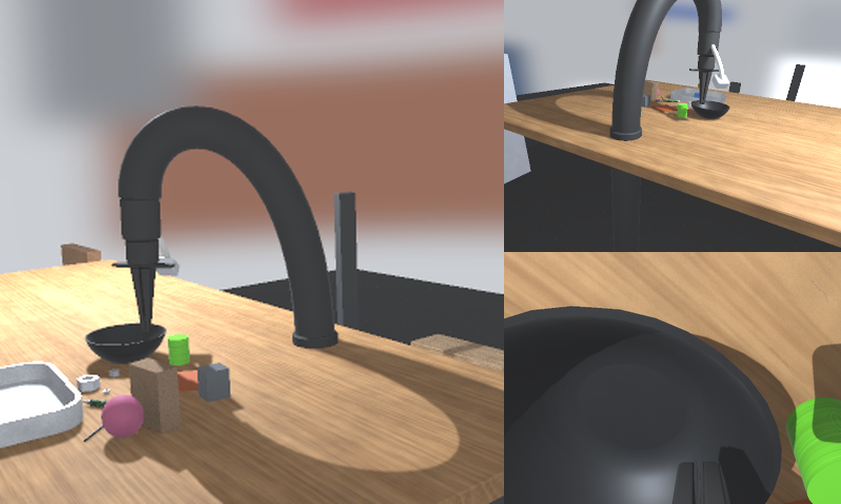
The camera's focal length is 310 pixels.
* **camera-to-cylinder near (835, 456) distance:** 13.1 cm
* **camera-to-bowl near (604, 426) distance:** 18.7 cm
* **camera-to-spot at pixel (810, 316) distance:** 14.5 cm
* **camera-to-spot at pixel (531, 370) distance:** 15.6 cm
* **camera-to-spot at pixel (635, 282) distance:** 14.5 cm
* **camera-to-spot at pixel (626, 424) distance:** 18.5 cm
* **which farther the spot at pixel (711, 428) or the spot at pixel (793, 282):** The spot at pixel (711, 428)
